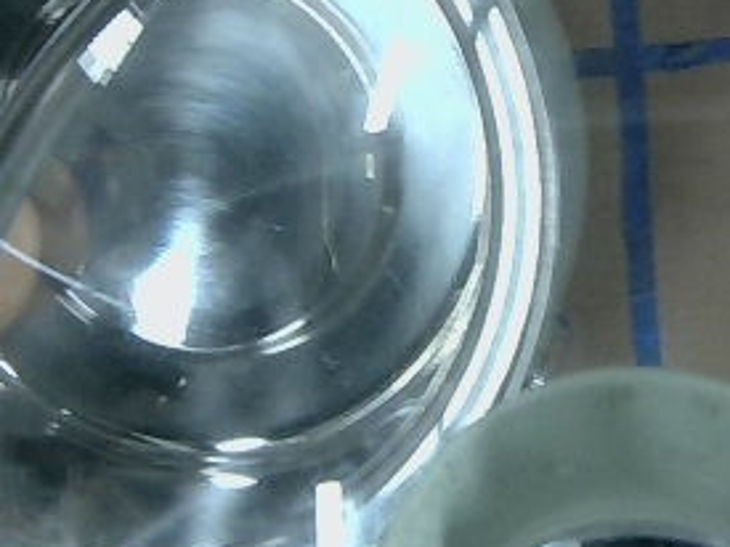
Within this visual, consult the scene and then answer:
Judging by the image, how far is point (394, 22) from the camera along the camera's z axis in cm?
37.8

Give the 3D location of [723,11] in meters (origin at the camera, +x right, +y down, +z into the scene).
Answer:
(0.122, -0.089, 0.403)

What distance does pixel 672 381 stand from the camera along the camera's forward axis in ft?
0.54

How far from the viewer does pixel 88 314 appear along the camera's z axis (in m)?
0.41

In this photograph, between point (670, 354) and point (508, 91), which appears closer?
point (508, 91)

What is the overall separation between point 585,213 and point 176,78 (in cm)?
14.5

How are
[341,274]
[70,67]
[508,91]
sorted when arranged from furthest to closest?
[341,274] > [508,91] > [70,67]

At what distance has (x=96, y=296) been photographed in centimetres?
40.9

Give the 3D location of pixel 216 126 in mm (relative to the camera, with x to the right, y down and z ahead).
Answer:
(-48, -48, 407)

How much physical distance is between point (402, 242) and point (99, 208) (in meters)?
0.10

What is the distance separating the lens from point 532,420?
16.5cm

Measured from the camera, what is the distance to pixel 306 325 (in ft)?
1.37

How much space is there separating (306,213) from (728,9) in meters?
0.16

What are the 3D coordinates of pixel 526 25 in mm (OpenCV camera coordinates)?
(38, -59, 288)

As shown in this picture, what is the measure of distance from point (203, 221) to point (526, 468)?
26.6 cm

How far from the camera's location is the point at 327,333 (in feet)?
1.36

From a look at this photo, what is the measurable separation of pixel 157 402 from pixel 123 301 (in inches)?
1.35

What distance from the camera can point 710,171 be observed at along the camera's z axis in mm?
414

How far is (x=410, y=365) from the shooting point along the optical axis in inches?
15.61

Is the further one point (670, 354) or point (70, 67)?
point (670, 354)

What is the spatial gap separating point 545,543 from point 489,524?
1.3cm

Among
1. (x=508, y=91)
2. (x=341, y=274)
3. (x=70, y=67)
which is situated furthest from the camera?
(x=341, y=274)
